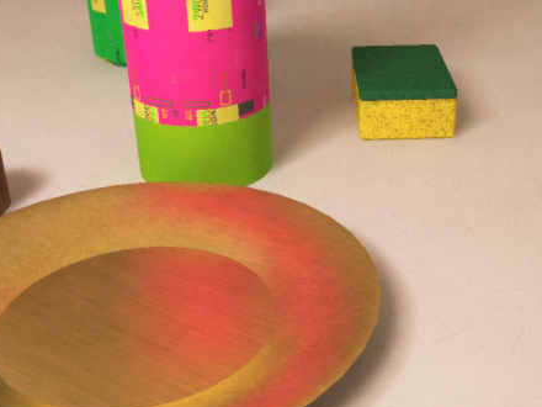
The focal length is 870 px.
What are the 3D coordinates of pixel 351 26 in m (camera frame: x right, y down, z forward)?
(0.069, -0.152, 0.743)

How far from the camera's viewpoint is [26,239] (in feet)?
1.358

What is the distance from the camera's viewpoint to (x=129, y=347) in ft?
1.146

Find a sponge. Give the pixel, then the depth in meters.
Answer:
(403, 93), 0.511 meters

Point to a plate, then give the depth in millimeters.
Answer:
(120,328), 361 millimeters

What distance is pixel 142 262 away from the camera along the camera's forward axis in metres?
0.406

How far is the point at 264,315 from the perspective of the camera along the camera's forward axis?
0.364 m

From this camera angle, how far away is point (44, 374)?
0.337 meters

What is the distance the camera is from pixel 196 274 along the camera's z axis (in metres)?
0.395

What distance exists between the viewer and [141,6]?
0.433 m

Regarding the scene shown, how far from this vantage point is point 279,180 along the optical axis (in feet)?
1.589

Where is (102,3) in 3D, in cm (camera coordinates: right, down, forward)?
(-12.3, -14.6, 64.4)
